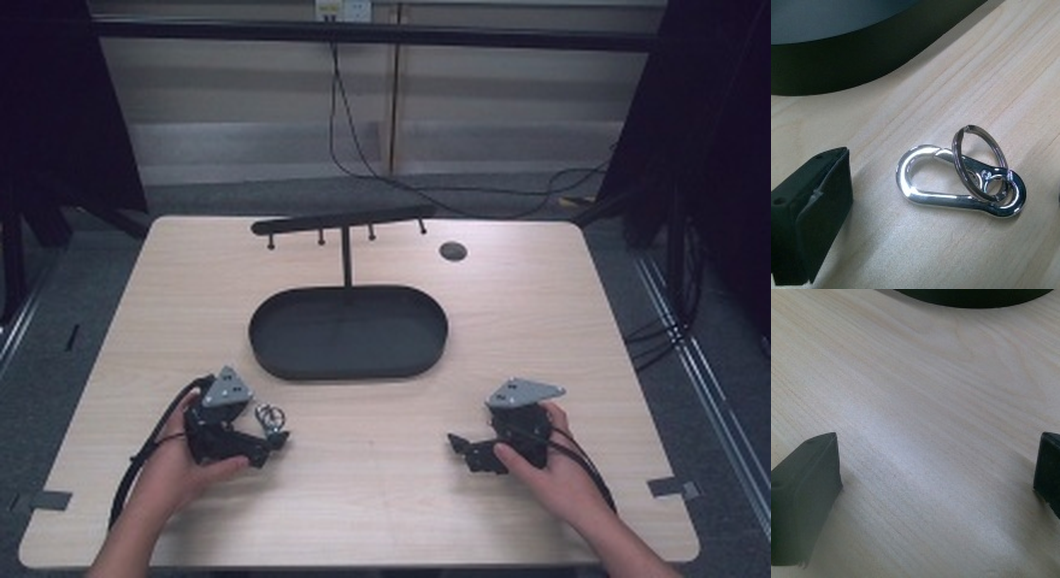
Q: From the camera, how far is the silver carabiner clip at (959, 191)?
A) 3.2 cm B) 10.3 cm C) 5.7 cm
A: B
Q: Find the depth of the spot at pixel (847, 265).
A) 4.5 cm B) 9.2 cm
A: B
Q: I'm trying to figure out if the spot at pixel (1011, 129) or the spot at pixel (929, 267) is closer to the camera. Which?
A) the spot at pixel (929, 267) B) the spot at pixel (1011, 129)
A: A
